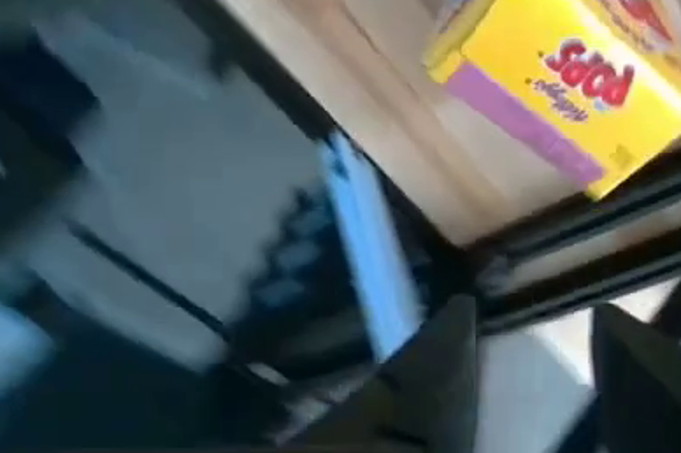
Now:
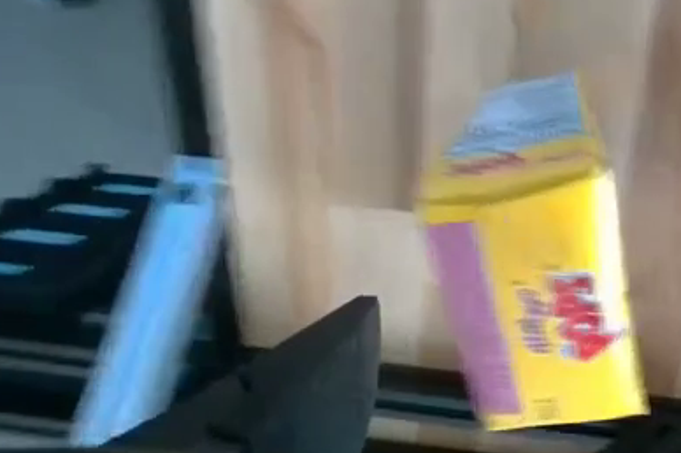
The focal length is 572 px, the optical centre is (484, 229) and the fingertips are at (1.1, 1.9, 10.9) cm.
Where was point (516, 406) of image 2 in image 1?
[598, 170]
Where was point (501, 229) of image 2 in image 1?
[487, 50]
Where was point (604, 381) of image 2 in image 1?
[649, 112]
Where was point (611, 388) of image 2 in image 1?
[659, 114]
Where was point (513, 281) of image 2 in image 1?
[526, 81]
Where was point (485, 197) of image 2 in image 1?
[463, 36]
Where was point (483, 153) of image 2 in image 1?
[459, 0]
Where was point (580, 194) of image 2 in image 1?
out of view
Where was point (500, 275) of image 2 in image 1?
[514, 83]
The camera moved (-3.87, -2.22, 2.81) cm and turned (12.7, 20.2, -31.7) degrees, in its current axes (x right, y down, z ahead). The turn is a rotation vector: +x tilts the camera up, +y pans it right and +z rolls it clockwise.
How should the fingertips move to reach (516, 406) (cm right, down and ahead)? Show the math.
In image 1: (598, 170)
Lens distortion: small
Without the rotation = (598, 170) rotated by (-12.7, -20.2, 31.7) degrees = (383, 306)
Disparity in x = 383 − 516 = -133 px
Pixels from centre = 383 − 484 = -101 px
Depth = (focal length × move right − pixels from centre × move ahead) / disparity = (572 × (-3.87) − (-101) × 2.81) / (-133) = (-2213.64 − (-283.81)) / (-133) = -1929.83 / (-133) = 14.5 cm
Right of the camera = (x − centre x) × depth / focal length = (516 − 484) × 14.5 / 572 = 0.8 cm
Down from the camera = (y − centre y) × depth / focal length = (406 − 229) × 14.5 / 572 = 4.5 cm
From the fingertips = (right, down, depth) − fingertips = (0.8, 4.5, 14.5) − (1.1, 1.9, 10.9) = (-0.3, 2.6, 3.6) cm
Between the fingers? no
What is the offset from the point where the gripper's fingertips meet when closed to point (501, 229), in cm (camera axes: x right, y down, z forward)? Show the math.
In image 1: (487, 50)
Lens distortion: small
Without the rotation = (487, 50) rotated by (-12.7, -20.2, 31.7) degrees = (353, 146)
Disparity in x = 353 − 501 = -148 px
Pixels from centre = 353 − 484 = -131 px
Depth = (focal length × move right − pixels from centre × move ahead) / disparity = (572 × (-3.87) − (-131) × 2.81) / (-148) = (-2213.64 − (-368.11)) / (-148) = -1845.53 / (-148) = 12.5 cm
Right of the camera = (x − centre x) × depth / focal length = (501 − 484) × 12.5 / 572 = 0.4 cm
Down from the camera = (y − centre y) × depth / focal length = (229 − 229) × 12.5 / 572 = 0.0 cm
From the fingertips = (right, down, depth) − fingertips = (0.4, 0.0, 12.5) − (1.1, 1.9, 10.9) = (-0.7, -1.9, 1.6) cm
Between the fingers? no
